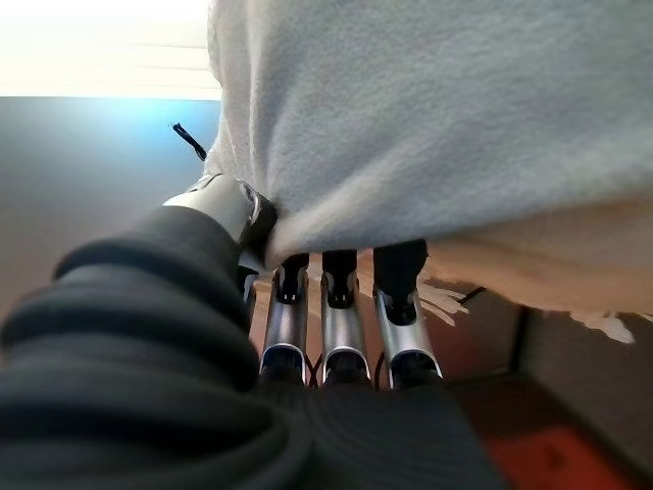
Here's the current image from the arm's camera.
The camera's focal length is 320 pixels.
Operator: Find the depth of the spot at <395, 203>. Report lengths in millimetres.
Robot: 92 millimetres
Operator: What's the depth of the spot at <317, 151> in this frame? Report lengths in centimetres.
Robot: 10.6 centimetres
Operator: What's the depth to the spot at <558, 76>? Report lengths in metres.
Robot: 0.076 metres
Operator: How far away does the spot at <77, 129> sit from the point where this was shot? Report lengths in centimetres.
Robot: 66.5 centimetres
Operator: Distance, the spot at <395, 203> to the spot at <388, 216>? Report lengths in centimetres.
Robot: 0.4 centimetres
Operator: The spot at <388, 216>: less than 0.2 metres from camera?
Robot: yes
